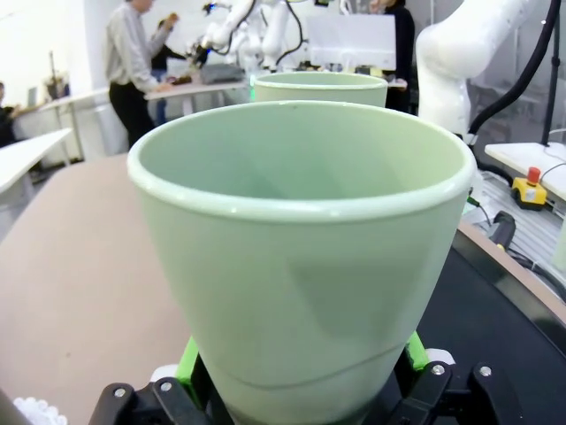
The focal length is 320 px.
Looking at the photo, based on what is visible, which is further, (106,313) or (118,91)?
(118,91)

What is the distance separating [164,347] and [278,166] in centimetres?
16.8

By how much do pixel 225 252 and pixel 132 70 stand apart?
194.8cm

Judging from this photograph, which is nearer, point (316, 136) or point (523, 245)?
point (316, 136)

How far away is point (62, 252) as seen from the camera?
30.7 centimetres

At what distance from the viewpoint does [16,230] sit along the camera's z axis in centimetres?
35.1

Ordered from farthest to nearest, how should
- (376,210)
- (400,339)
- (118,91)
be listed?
(118,91) > (400,339) > (376,210)

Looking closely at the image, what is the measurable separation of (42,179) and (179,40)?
8.568 feet

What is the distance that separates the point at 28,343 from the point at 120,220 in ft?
0.655

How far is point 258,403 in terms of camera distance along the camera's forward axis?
0.087 m

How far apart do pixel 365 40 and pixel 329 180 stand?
6.623ft

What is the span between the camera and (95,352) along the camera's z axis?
0.648 feet

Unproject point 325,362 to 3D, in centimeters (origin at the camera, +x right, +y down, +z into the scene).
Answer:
(1.0, 3.4, 7.0)

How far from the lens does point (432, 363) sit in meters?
0.094

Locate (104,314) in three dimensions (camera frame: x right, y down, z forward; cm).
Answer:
(-14.8, 8.1, 23.2)

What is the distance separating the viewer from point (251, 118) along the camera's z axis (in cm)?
10.2

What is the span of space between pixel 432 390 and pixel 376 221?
0.221ft

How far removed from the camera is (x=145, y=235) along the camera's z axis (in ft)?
1.094

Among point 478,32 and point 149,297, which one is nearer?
point 149,297

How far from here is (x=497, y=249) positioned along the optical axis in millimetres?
288

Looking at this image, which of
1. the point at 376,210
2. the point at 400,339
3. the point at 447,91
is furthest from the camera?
the point at 447,91

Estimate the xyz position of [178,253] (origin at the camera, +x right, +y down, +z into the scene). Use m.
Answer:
(-0.020, 0.007, 0.060)

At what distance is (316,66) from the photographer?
6.697 feet
